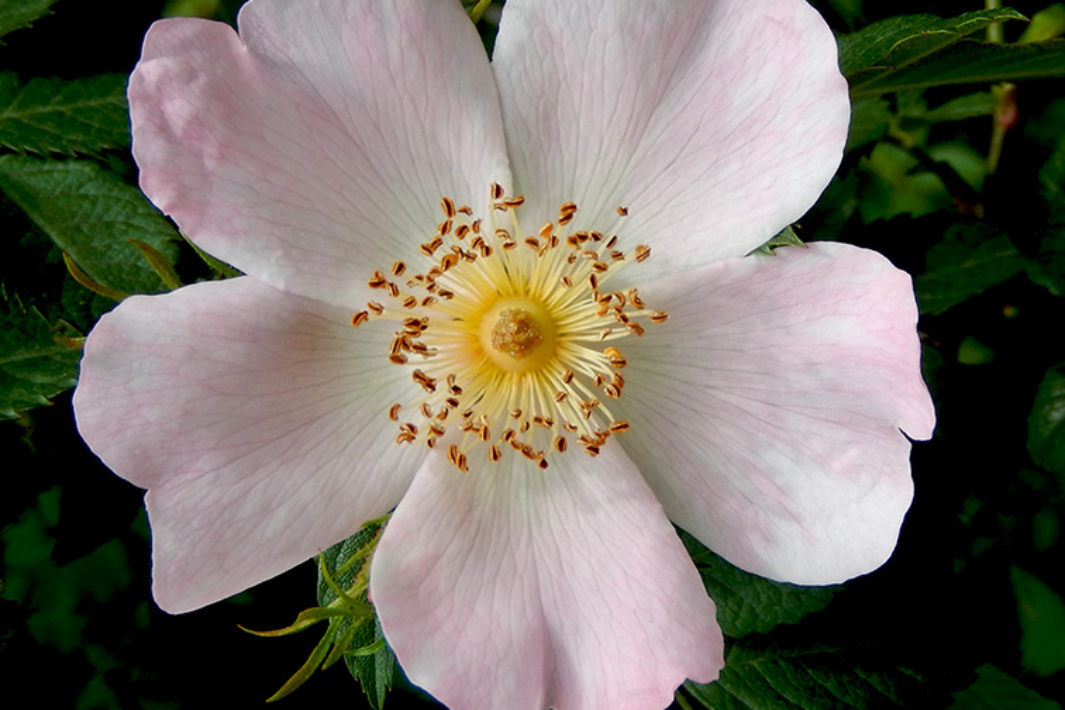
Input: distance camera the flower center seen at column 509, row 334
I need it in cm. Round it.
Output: 11 centimetres or so.
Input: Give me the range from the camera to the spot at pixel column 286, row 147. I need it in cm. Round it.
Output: Its depth is about 10 centimetres.
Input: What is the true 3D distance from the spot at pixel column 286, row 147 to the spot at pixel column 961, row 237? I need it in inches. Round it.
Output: About 2 inches.
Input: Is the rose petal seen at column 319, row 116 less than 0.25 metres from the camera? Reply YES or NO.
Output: YES
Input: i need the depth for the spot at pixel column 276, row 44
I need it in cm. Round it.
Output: Around 10 centimetres.
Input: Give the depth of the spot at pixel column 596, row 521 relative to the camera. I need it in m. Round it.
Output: 0.11 metres from the camera.
